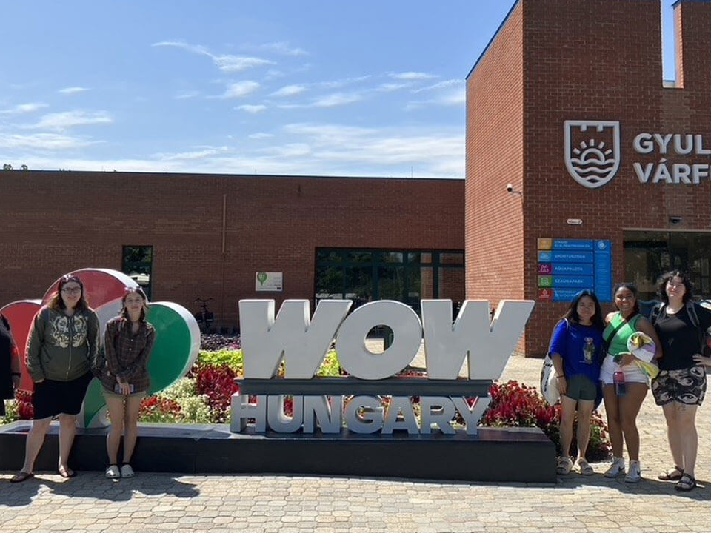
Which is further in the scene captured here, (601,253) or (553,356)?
(601,253)

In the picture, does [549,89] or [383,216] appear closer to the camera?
[549,89]

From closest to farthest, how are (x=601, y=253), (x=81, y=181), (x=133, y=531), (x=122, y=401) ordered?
1. (x=133, y=531)
2. (x=122, y=401)
3. (x=601, y=253)
4. (x=81, y=181)

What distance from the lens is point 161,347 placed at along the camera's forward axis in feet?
18.1

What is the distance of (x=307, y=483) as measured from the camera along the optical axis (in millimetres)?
4789

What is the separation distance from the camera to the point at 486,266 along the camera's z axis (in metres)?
15.7

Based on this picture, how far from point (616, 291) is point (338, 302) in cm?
232

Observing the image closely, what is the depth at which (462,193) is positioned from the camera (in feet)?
69.9

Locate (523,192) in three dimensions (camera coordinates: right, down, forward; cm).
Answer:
(355, -157, 1298)

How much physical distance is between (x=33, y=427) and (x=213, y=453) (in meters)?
1.38

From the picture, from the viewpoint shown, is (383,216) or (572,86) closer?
(572,86)

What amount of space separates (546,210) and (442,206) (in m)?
8.32

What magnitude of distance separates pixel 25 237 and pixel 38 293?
6.33 ft

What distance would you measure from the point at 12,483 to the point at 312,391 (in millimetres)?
2390

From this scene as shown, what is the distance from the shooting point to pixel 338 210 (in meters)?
20.9

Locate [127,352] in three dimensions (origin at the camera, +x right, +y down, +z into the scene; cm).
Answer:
(-179, 68, 491)

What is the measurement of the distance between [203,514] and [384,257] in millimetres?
17319

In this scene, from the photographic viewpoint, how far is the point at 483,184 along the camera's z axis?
1633cm

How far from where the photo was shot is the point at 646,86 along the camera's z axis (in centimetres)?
1312

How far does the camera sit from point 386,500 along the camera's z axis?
440cm

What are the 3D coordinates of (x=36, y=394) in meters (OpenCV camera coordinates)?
(-2.48, 1.00, 4.92)

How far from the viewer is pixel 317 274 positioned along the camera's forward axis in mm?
21056

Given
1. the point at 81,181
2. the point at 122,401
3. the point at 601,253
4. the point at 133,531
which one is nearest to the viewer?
the point at 133,531
